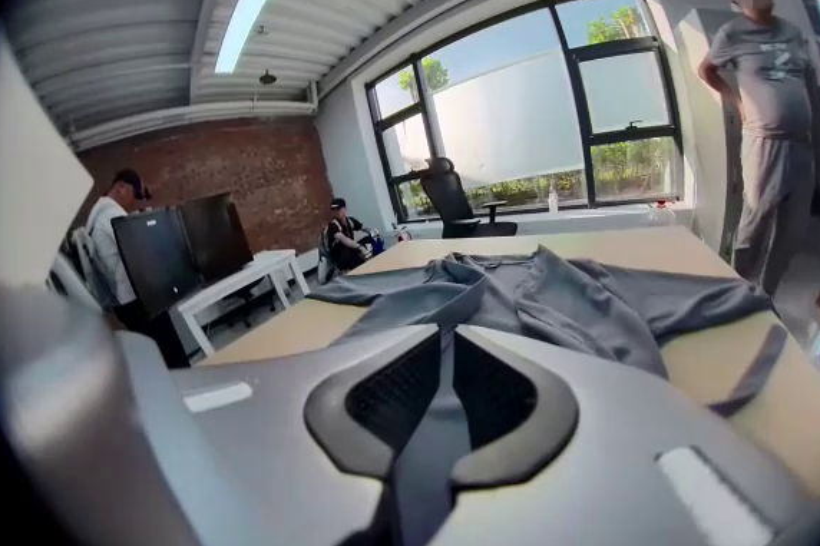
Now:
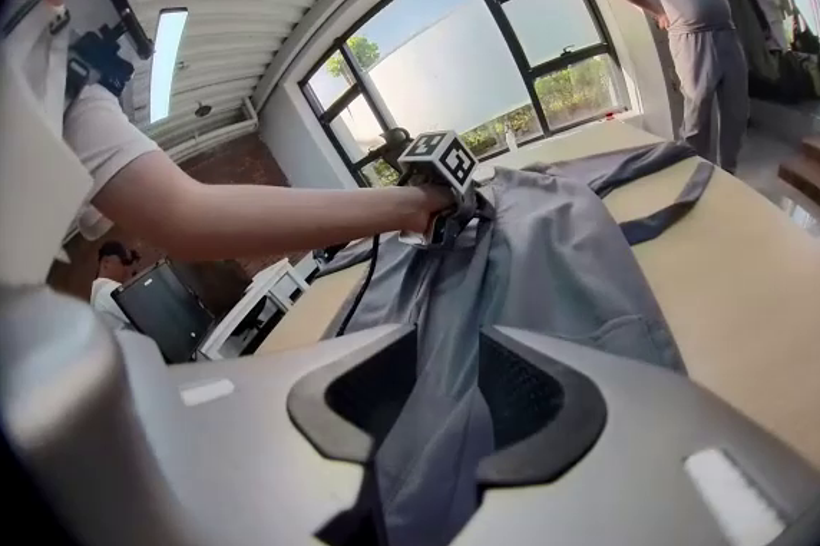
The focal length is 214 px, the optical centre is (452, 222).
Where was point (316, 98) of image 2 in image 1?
[377, 104]
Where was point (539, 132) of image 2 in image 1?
[584, 200]
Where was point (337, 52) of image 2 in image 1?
[410, 67]
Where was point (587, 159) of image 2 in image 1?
[648, 276]
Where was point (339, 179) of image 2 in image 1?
[374, 187]
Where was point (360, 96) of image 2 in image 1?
[419, 116]
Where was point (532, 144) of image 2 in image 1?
[574, 211]
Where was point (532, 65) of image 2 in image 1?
[595, 131]
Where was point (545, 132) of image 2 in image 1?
[590, 202]
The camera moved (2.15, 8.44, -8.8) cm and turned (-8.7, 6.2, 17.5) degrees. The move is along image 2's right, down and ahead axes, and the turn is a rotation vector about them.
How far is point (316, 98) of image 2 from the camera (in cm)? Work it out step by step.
Match in image 1: (377, 104)
Lens distortion: too large to triangulate
Depth by eye ≈ 244.7 cm
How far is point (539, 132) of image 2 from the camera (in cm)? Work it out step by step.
Match in image 1: (584, 200)
Lens distortion: too large to triangulate
Depth by eye ≈ 210.6 cm
